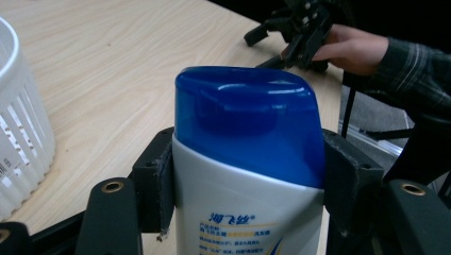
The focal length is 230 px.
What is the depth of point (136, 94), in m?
0.275
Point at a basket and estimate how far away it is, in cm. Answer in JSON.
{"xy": [27, 137], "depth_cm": 14.8}
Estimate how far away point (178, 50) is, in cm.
35.8
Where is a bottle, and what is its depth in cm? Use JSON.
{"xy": [248, 146], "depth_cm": 7.0}
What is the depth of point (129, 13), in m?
0.396
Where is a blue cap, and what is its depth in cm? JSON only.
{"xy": [248, 123], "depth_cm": 6.8}
